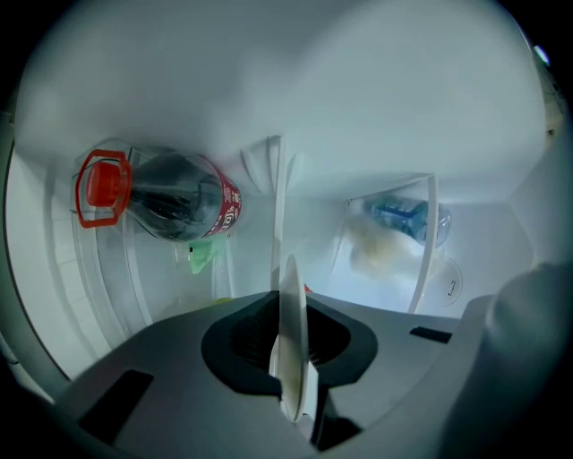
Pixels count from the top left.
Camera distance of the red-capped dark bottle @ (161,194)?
95 mm

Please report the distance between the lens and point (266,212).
382 mm

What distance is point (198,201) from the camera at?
123 mm

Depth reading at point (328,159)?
147 mm

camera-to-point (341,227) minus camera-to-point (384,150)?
296 mm

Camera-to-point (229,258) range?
386 mm

